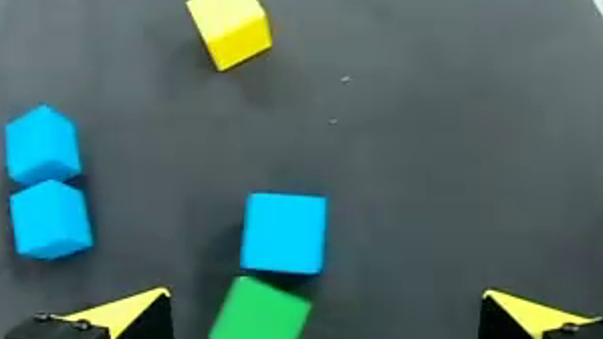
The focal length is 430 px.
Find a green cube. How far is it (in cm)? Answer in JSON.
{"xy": [261, 319], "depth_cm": 15.3}
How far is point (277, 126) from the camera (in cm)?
21.0
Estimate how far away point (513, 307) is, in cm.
8.9
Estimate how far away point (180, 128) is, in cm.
21.0
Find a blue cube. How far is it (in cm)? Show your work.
Location: (285, 233)
Edge pixels: (244, 231), (323, 236)
Span in pixels = √((323 − 244)² + (236 − 231)²) = 79 px
Real span ≈ 3.1 cm
Depth = focal length × real span / span in pixels = 430 × 3.1 / 79 = 16.9 cm
